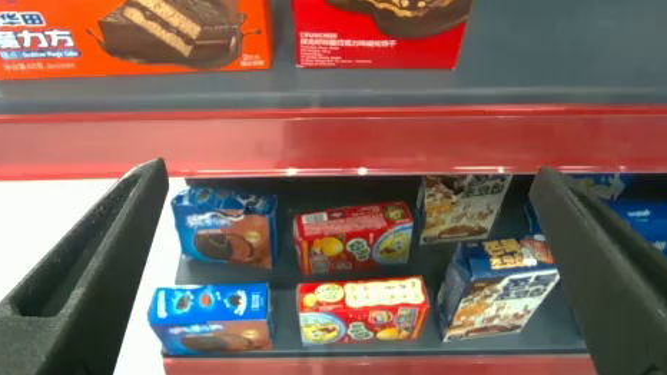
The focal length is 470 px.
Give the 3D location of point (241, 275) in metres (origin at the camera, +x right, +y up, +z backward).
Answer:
(-0.120, -0.115, -0.611)

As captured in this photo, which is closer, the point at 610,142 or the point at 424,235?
the point at 610,142

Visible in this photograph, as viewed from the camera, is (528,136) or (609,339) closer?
(609,339)

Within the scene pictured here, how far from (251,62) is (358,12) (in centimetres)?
6.4

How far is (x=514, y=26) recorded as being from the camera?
302mm

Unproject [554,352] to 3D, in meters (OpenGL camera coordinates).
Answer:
(0.261, -0.196, -0.563)

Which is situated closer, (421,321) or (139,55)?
(139,55)

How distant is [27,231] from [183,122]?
118.4 centimetres

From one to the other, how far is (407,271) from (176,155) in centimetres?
41.6

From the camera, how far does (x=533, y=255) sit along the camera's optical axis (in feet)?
1.616

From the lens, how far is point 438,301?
569 millimetres

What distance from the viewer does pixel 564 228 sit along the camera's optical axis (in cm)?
11.3

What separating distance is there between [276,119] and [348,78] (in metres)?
0.047

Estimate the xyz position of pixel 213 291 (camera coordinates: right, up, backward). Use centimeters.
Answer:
(-13.3, -11.7, -52.2)

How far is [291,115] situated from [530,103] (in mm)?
130

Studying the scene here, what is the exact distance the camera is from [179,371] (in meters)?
0.551

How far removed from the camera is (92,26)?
0.244m

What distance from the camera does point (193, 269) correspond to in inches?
24.05

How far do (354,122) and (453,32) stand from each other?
0.069 m

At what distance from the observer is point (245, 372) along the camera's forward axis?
22.03 inches

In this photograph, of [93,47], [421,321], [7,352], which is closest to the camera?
[7,352]

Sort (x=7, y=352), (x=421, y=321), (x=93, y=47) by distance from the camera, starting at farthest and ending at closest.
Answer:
1. (x=421, y=321)
2. (x=93, y=47)
3. (x=7, y=352)

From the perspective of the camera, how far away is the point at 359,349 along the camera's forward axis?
560 mm
